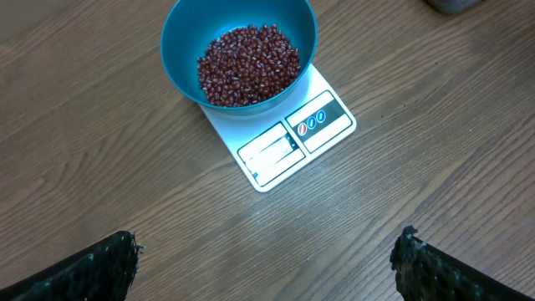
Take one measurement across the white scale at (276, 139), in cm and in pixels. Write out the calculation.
Physical size ≈ 15.3 cm
Opposite edges: (230, 151), (329, 85)
Size in pixels = √((329 − 230)² + (151 − 85)²) = 119 px
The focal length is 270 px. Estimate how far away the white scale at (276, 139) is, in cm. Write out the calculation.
Depth = focal length × physical size / size in pixels = 270 × 15.3 / 119 = 34.7 cm
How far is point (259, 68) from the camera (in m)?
0.322
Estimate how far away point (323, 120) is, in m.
0.343
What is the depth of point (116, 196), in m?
0.364
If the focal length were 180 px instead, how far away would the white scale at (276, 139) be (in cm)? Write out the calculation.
Depth = focal length × physical size / size in pixels = 180 × 15.3 / 119 = 23.1 cm
